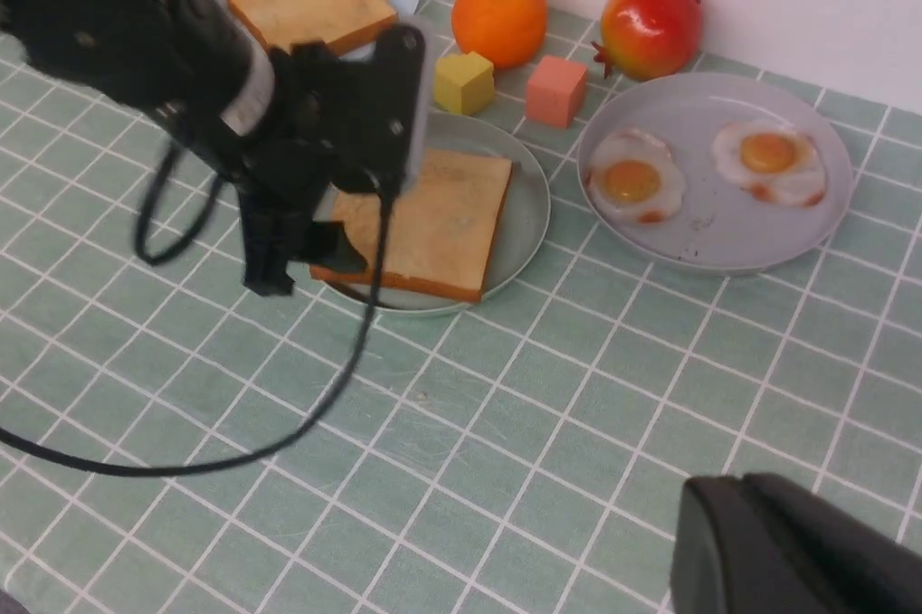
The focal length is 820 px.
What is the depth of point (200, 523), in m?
0.498
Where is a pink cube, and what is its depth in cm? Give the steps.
Pixel: (556, 89)
Edge pixels: (527, 83), (584, 100)
Span in the image = √((584 - 527)² + (100 - 83)²) = 59 px
Actual span ≈ 4.8 cm
Distance = focal length · actual span / span in the image = 820 · 4.8 / 59 = 66.7 cm
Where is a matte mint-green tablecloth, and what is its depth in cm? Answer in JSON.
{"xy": [535, 452], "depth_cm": 50.3}
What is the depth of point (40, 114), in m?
0.706
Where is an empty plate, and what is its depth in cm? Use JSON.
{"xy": [527, 218], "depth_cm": 59.4}
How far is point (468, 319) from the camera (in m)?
0.559
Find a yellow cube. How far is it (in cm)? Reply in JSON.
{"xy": [463, 81], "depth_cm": 62.8}
